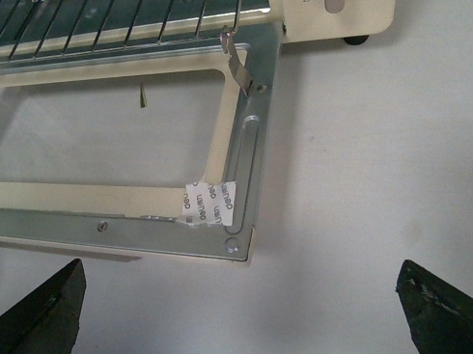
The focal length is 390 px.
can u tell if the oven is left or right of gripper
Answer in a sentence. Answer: The side of the gripper that the oven is on is the left.
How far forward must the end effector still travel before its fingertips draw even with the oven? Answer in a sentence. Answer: Projected onto the approach axis, the distance from the fingertips to the oven comes to 21.8 cm.
